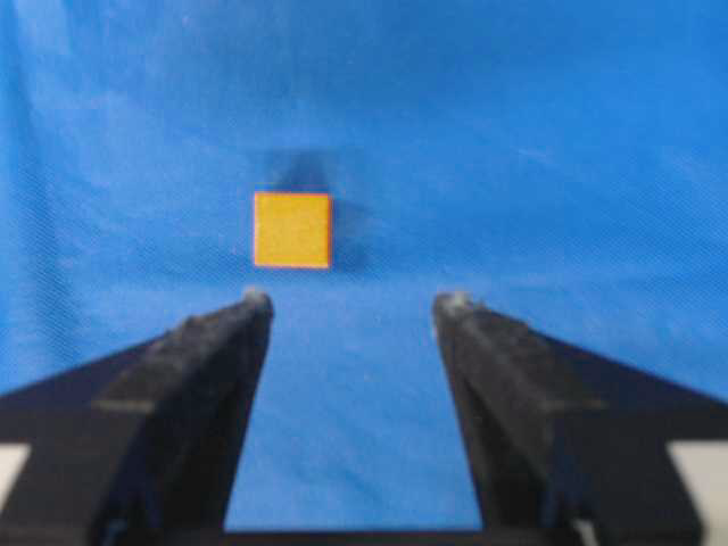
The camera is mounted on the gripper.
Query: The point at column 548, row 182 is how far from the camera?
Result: 27.8 cm
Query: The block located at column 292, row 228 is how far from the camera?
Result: 25.4 cm
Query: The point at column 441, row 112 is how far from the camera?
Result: 27.5 cm
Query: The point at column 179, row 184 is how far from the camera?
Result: 27.7 cm
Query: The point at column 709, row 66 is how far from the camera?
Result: 27.5 cm
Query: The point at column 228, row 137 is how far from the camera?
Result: 27.5 cm
